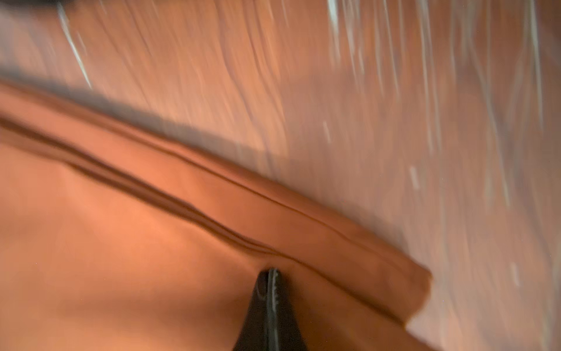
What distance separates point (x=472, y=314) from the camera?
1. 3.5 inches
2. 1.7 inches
1. 3.5 inches
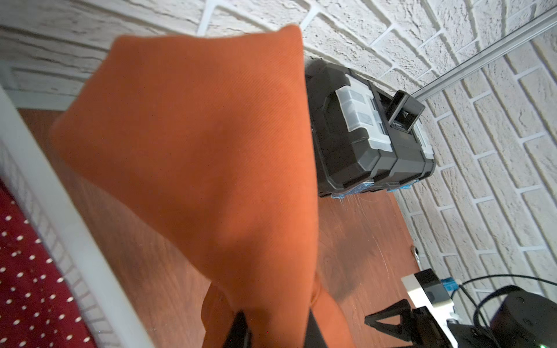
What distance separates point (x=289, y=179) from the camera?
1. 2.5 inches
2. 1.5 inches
1. 2.5 inches
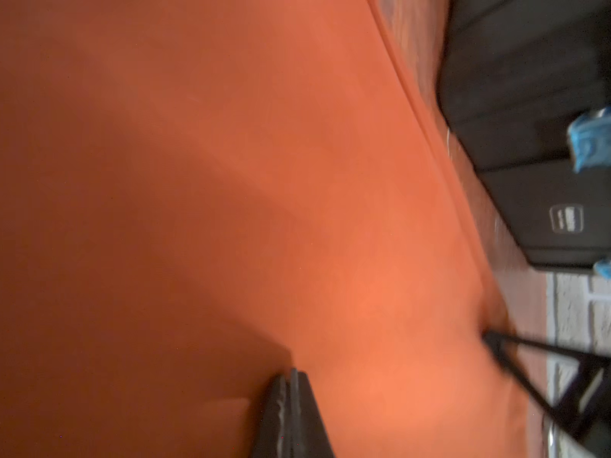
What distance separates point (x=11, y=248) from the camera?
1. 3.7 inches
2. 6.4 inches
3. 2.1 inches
3. 2.1 inches
